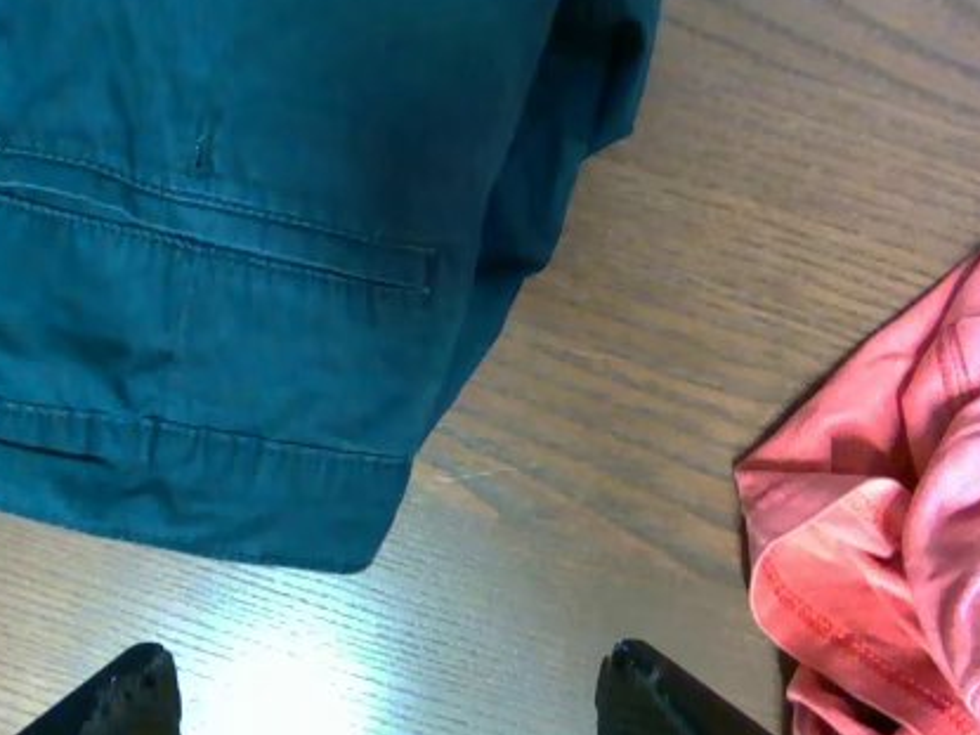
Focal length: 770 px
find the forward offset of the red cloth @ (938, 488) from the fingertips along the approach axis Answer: 0.152 m.
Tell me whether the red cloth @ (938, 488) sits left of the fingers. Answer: No.
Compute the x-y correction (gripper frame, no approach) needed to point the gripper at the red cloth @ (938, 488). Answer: 0.188 m right and 0.066 m down.
